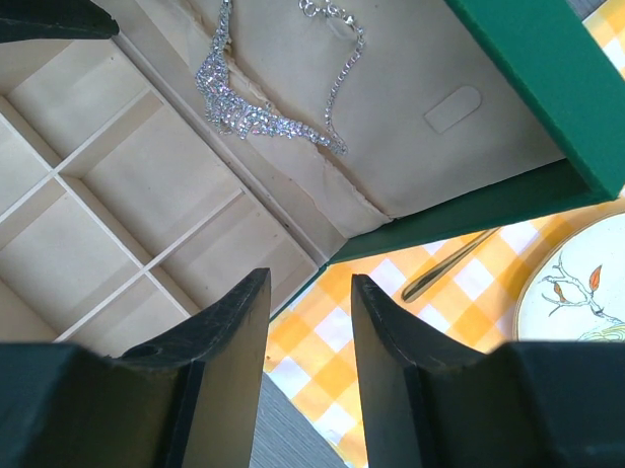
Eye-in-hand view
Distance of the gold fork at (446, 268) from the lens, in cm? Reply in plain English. Relative to the camera, the gold fork at (446, 268) sits at a depth of 30.9 cm.
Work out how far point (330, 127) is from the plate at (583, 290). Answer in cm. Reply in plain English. As the crow flies, point (330, 127) to the plate at (583, 290) is 27.0 cm.
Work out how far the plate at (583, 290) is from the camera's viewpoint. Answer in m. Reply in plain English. In this image, the depth of the plate at (583, 290) is roughly 0.316 m.
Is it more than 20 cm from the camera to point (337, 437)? Yes
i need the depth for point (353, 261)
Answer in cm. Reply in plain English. The depth of point (353, 261) is 29.8 cm.
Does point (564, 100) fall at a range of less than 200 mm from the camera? Yes
